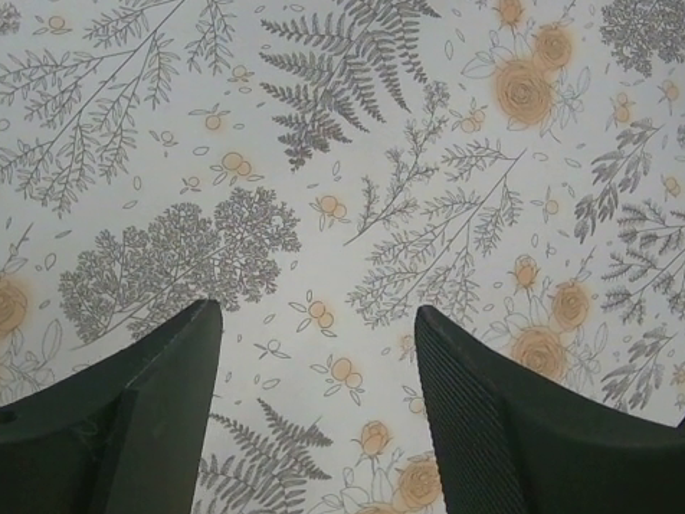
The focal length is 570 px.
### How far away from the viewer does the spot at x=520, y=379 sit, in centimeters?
Depth: 9.5 centimeters.

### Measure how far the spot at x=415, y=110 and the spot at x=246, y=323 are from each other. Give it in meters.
About 0.163 meters apart.

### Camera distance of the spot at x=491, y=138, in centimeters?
It's roughly 36.0 centimeters from the lens.

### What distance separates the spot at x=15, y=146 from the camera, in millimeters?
280 millimeters, roughly.

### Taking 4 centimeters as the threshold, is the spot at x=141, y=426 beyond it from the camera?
yes

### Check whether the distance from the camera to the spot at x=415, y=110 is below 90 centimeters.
yes

